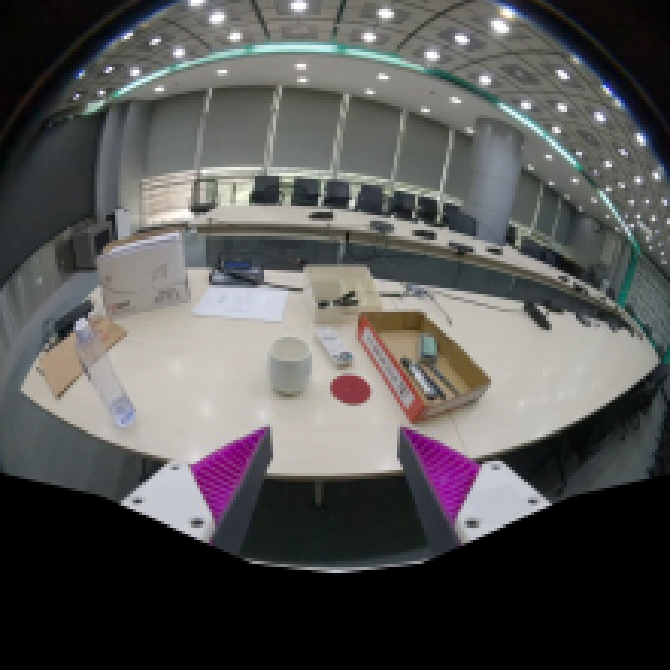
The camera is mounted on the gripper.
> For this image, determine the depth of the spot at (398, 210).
5.15 meters
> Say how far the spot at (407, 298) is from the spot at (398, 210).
4.95 meters
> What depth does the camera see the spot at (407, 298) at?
1.03 meters
